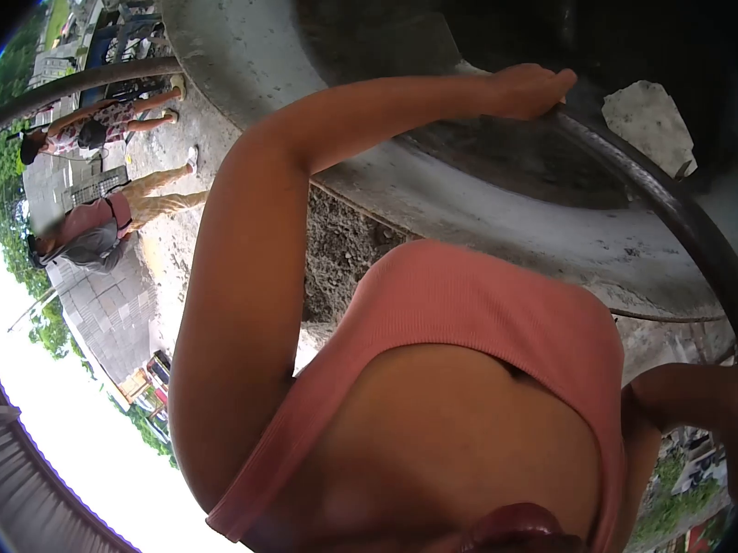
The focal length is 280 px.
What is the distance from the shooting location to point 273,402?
0.14 m

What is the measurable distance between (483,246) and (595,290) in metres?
0.14

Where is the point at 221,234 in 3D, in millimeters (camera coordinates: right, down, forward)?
(-95, -28, 164)

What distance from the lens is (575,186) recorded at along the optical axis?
1.750 feet

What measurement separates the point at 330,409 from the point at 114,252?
1.83 metres

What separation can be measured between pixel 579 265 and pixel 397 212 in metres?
0.23

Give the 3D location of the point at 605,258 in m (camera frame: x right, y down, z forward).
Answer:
(0.328, -0.031, 0.292)

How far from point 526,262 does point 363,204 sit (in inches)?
7.14

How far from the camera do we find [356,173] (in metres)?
0.33

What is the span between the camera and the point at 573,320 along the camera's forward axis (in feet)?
0.53

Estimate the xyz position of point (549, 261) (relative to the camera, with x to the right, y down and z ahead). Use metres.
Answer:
(0.203, -0.020, 0.273)

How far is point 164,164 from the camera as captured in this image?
2036 millimetres

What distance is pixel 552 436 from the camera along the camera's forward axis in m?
0.12

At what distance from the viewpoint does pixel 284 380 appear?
15.4 cm

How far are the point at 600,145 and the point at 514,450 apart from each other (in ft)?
0.77

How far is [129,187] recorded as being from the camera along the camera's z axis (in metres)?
1.24

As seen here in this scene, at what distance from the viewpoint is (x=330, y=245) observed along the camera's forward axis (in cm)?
138.5
